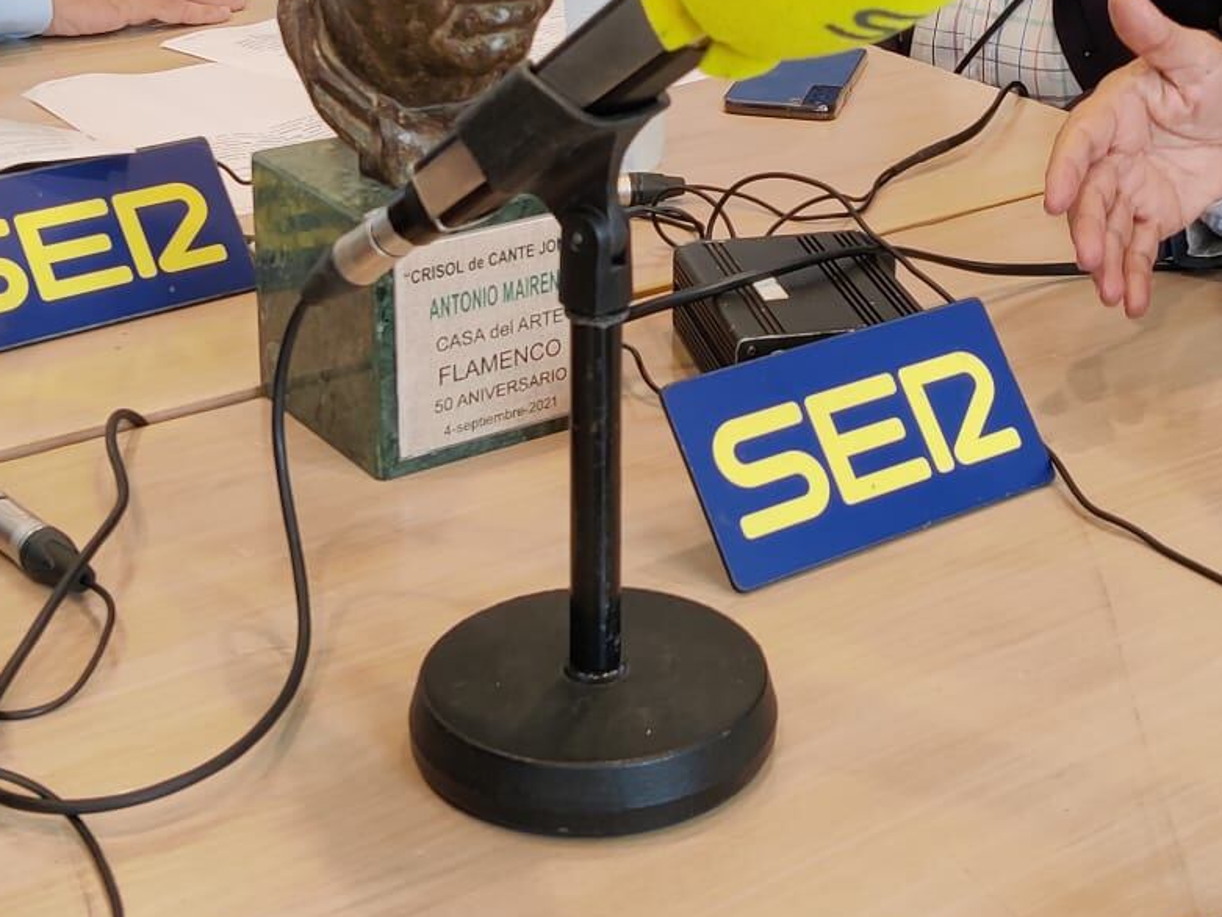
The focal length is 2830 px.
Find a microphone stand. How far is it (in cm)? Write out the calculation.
Pixel: (587, 645)
Opposite edges: (537, 75), (600, 833)
Size in the image = sqrt((600 - 537)**2 + (833 - 75)**2) = 761 px
Actual size ~ 25.9 cm
Depth = focal length * actual size / size in the image = 2830 * 25.9 / 761 = 96.3 cm
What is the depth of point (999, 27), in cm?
195.5
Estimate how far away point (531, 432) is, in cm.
124.3
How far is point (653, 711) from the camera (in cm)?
97.9
